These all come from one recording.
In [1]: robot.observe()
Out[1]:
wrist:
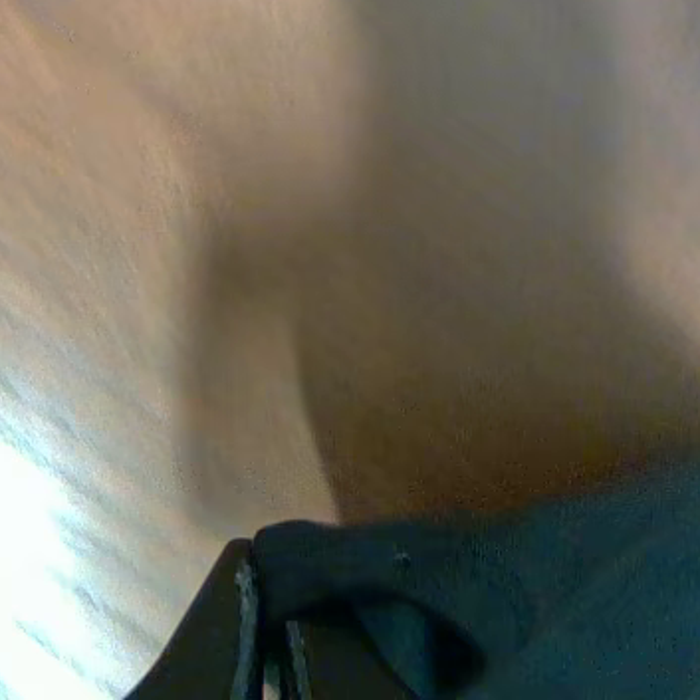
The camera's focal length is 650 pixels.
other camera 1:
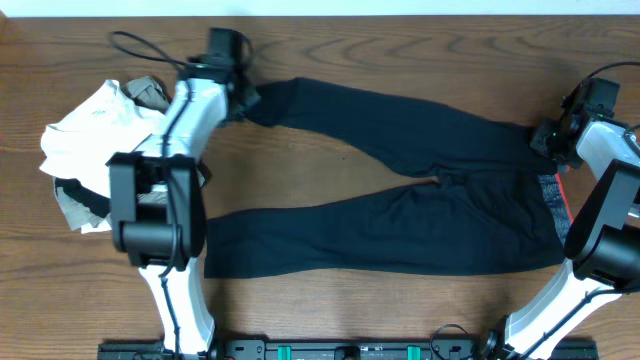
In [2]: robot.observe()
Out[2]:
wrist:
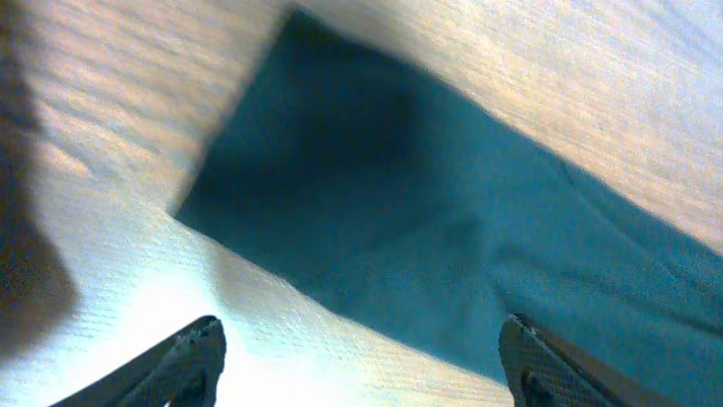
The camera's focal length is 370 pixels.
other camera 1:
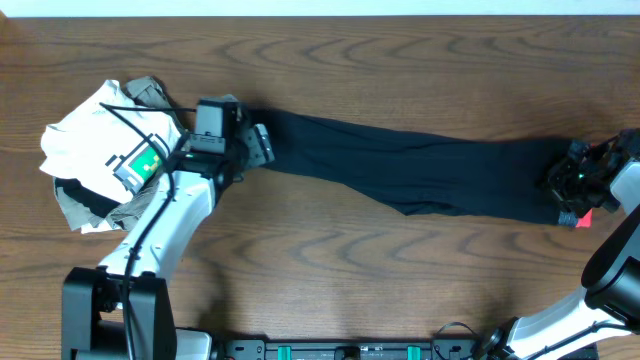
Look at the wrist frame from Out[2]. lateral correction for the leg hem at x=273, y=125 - Left.
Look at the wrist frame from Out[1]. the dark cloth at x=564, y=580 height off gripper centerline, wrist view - 5 centimeters down.
